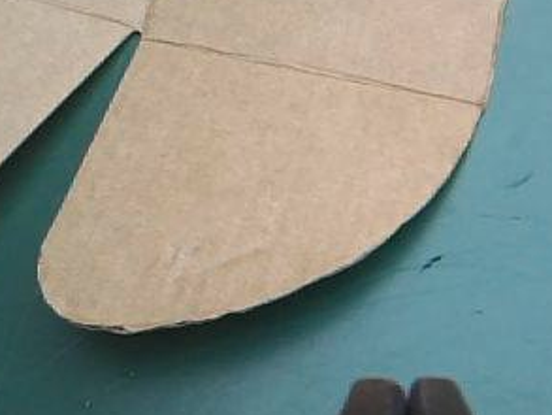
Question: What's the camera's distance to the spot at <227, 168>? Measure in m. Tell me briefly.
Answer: Roughly 0.245 m from the viewpoint.

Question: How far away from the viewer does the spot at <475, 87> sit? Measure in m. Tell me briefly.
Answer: Around 0.252 m.

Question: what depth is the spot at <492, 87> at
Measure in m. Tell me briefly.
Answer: Around 0.252 m.

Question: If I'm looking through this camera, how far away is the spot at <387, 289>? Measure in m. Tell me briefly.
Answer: Roughly 0.232 m.

